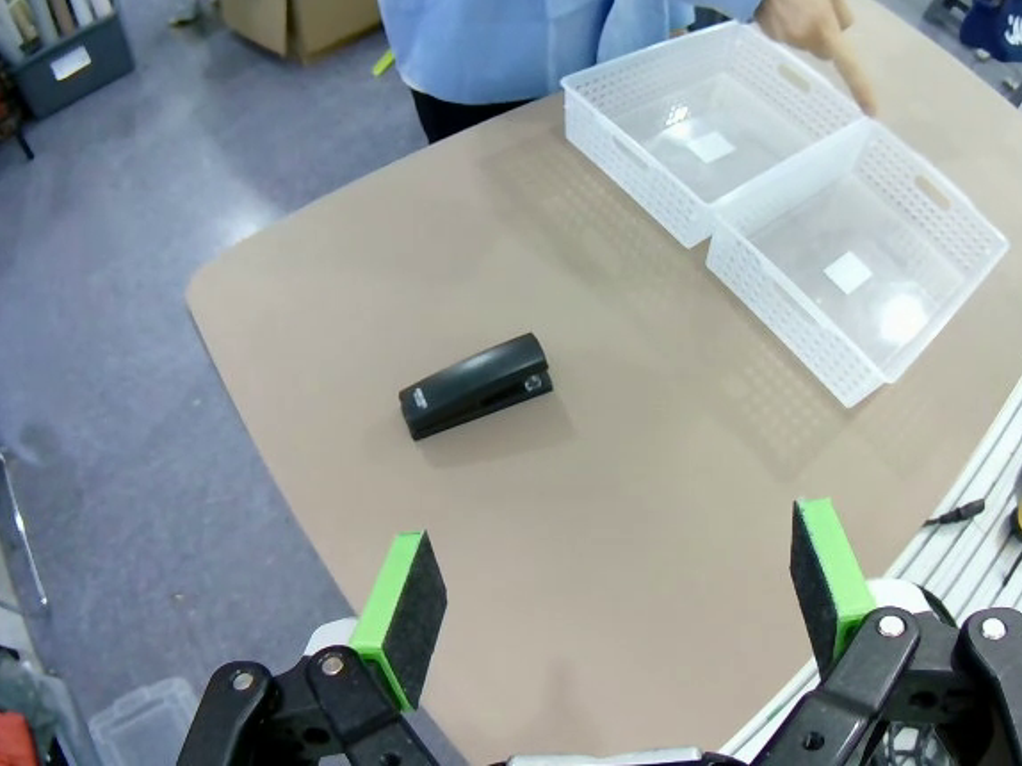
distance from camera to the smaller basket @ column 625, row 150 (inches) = 23.4
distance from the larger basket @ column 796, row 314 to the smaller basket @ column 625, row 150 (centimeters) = 22.2
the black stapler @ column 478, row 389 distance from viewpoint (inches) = 18.7
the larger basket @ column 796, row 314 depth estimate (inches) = 20.8
